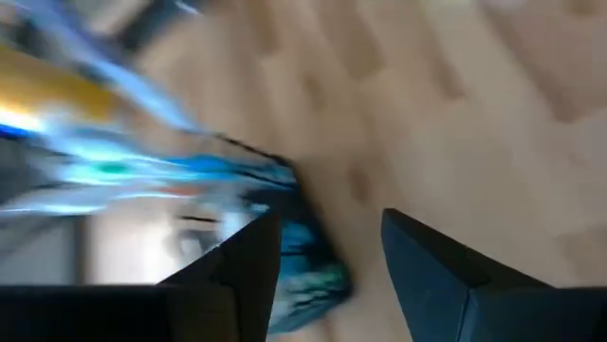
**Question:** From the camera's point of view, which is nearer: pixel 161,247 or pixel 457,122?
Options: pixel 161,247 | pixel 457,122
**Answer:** pixel 457,122

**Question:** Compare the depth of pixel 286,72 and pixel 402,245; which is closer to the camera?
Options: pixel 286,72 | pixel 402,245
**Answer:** pixel 402,245

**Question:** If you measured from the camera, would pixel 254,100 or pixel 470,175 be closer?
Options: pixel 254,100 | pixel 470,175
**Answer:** pixel 470,175

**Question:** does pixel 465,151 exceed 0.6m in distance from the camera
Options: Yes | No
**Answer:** No

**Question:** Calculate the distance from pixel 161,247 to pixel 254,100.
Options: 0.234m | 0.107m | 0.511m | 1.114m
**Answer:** 0.234m

